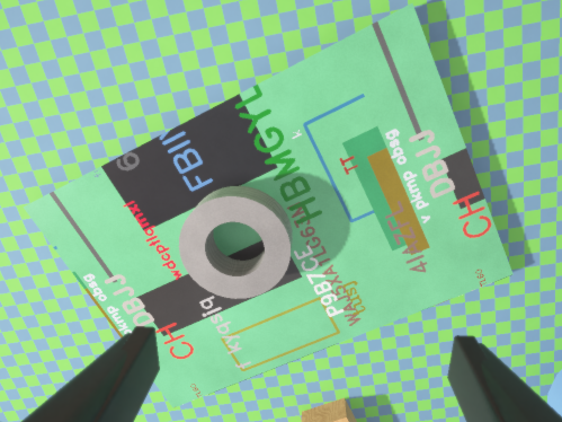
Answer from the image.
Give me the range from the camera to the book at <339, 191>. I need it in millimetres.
220 mm
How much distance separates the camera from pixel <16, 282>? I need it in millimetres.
267 mm
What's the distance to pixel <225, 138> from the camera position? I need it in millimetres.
215 mm
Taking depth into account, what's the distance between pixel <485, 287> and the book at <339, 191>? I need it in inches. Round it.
4 in
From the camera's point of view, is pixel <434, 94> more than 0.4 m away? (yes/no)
no
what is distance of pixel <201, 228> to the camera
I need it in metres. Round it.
0.21 m
